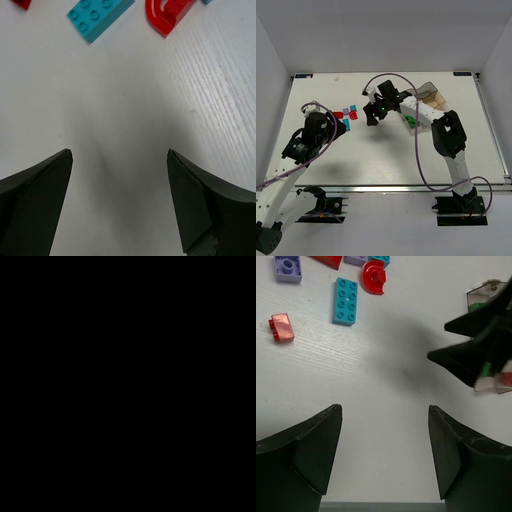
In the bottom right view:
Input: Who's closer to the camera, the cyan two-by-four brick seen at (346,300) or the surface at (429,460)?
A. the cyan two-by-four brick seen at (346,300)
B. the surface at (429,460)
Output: A
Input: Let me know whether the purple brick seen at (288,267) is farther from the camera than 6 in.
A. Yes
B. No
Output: A
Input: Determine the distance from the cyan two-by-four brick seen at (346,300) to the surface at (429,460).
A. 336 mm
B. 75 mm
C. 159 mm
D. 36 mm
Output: A
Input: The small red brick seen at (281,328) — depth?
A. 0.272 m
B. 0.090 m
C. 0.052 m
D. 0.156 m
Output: A
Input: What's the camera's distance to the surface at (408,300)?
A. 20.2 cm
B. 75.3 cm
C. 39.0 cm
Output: C
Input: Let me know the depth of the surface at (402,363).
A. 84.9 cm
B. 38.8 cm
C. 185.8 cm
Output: B
